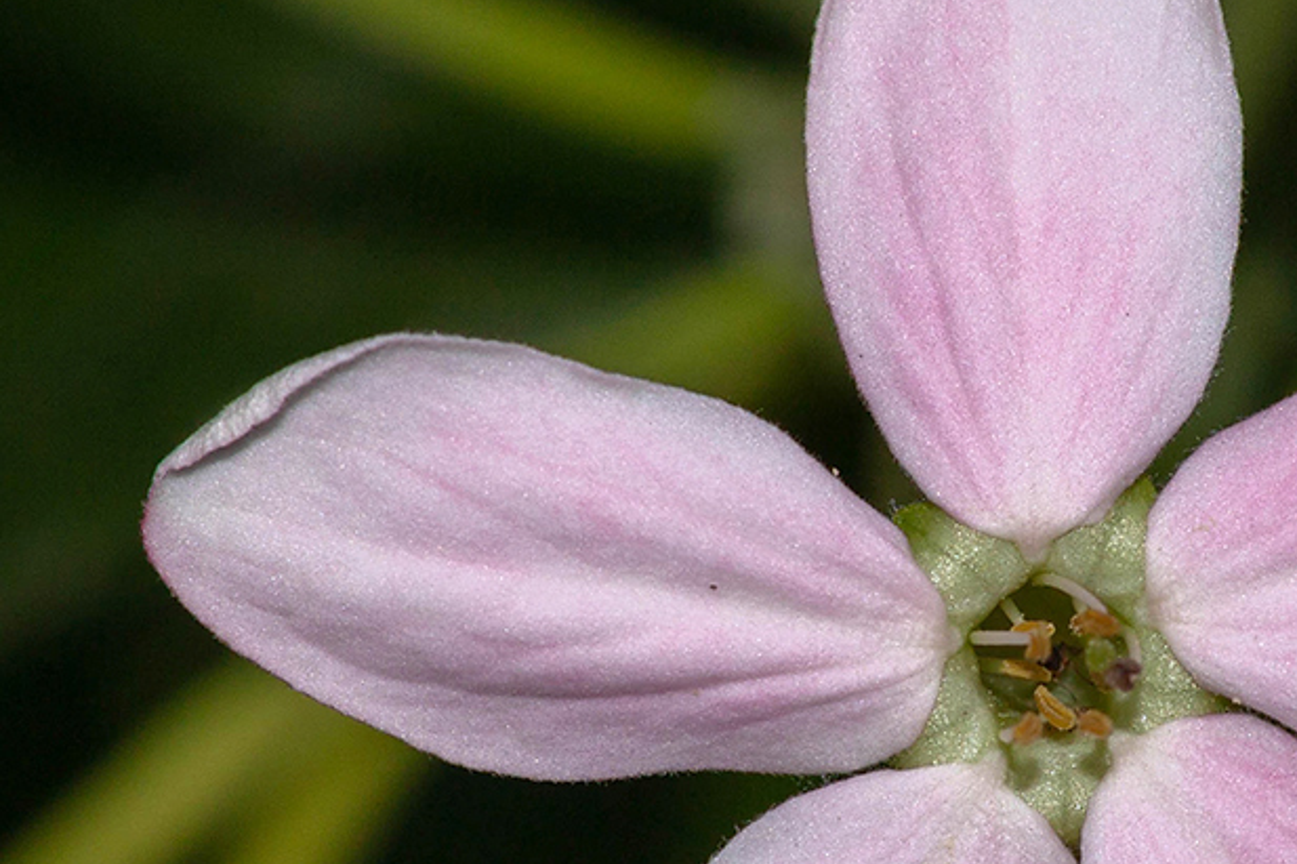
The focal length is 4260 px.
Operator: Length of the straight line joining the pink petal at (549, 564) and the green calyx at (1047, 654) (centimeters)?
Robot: Around 1.2 centimeters.
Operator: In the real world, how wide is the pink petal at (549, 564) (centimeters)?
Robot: It measures about 0.7 centimeters.
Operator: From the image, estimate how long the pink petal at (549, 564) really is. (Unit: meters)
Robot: About 0.014 meters.
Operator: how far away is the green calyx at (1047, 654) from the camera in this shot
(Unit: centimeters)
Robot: 8.3 centimeters, roughly.
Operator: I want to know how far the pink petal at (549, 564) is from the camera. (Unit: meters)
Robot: Around 0.074 meters.
